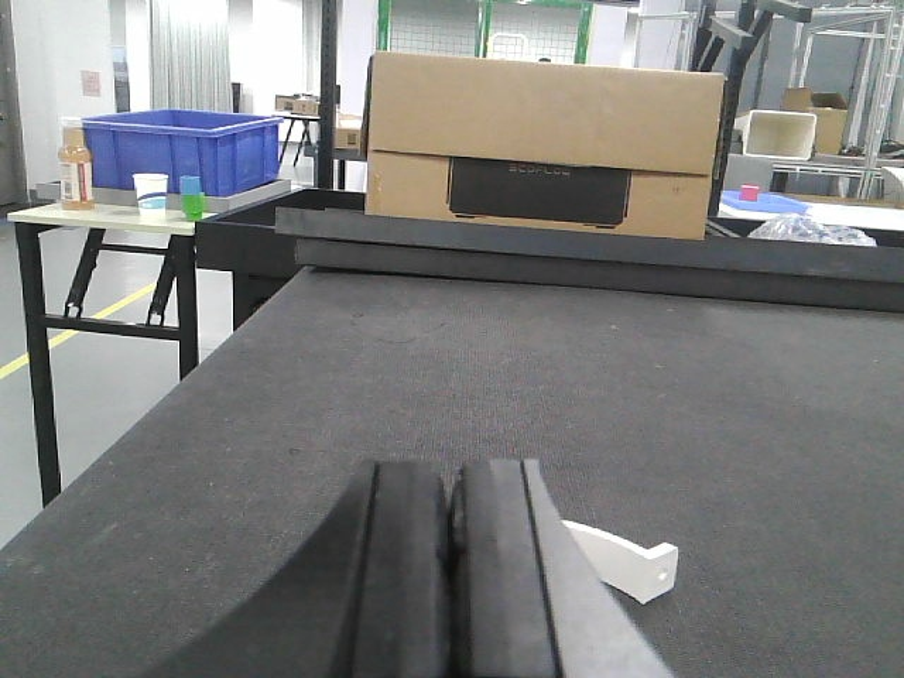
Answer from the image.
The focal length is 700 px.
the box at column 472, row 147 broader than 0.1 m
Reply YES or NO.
YES
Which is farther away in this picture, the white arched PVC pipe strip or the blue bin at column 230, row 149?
blue bin
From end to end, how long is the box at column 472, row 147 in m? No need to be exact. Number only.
0.49
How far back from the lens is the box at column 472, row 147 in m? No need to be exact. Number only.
0.98
